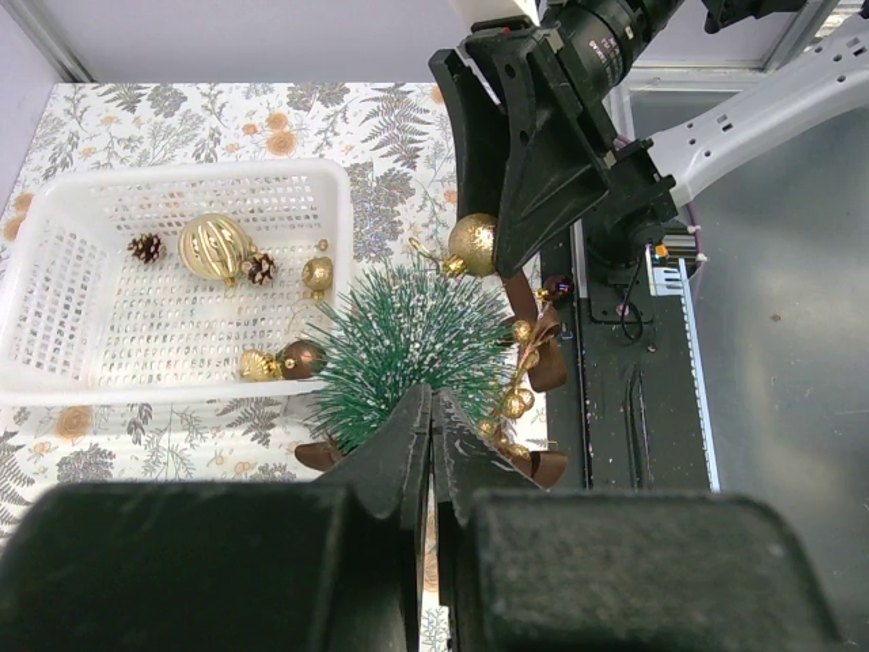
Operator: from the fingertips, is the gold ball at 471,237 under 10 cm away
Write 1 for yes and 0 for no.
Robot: 0
